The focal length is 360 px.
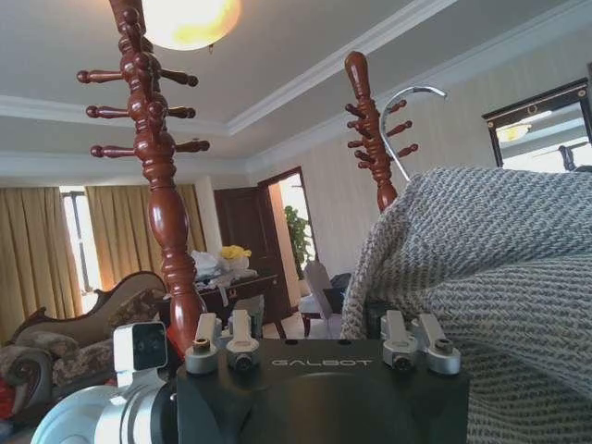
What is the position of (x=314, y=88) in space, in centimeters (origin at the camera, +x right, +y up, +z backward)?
(22.1, 129.3, -344.0)

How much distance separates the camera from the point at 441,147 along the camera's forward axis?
3.580 metres

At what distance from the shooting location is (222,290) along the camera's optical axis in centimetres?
337.9

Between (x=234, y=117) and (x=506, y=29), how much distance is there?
270.5cm

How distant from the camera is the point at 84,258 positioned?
4.256 meters

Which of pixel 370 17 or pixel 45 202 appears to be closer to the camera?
pixel 370 17

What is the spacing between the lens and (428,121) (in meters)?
3.646

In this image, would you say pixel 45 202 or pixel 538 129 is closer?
pixel 538 129

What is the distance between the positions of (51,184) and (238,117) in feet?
7.374

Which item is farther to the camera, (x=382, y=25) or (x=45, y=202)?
(x=45, y=202)

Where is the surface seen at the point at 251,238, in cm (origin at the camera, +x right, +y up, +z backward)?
(-58.5, -19.9, -525.8)

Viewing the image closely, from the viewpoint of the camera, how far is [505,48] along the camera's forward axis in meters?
3.113

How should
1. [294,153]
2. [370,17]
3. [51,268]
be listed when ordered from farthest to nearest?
[294,153] > [51,268] > [370,17]

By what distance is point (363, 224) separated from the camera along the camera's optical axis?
168.97 inches

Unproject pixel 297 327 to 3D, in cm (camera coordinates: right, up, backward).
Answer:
(7.2, -130.9, -458.5)

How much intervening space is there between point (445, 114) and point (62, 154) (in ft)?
13.103

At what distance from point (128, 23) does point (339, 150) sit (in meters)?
3.858

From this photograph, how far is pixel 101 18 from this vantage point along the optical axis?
2.123 metres

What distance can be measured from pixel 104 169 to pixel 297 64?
2641 millimetres

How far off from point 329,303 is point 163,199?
246.6cm

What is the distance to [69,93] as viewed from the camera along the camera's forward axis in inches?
113.26

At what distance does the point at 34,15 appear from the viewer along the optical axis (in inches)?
79.13

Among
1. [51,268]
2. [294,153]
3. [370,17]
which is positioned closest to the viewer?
[370,17]
